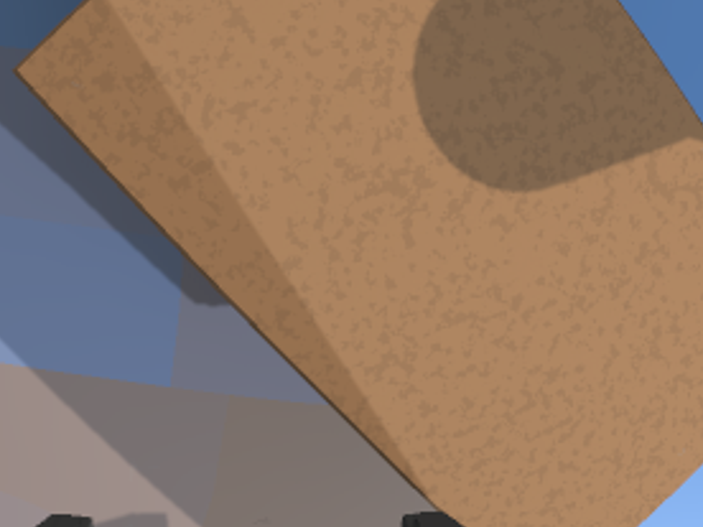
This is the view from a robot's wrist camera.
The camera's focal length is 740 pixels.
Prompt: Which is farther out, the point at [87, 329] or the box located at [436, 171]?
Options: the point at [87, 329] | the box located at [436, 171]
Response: the point at [87, 329]

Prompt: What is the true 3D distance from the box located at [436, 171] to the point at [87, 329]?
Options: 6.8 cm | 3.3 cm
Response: 6.8 cm

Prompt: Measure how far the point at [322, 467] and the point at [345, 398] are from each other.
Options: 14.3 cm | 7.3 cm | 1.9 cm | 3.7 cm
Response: 3.7 cm

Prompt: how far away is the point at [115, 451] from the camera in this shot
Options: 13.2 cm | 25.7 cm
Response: 13.2 cm

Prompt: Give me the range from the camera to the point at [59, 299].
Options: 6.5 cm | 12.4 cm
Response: 12.4 cm

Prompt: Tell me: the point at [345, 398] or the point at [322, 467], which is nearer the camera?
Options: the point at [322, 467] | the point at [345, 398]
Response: the point at [345, 398]

